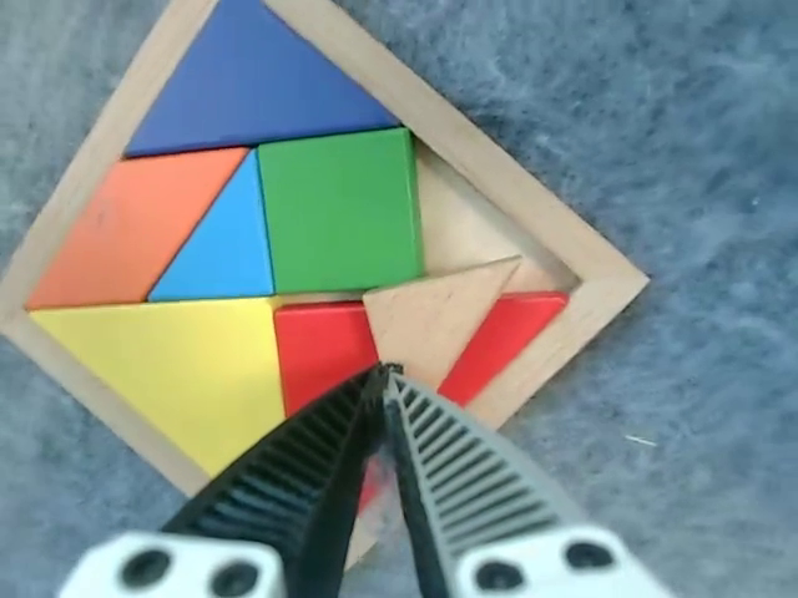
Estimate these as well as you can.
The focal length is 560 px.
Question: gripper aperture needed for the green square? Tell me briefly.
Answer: Edge to edge, the green square spans 35 mm.

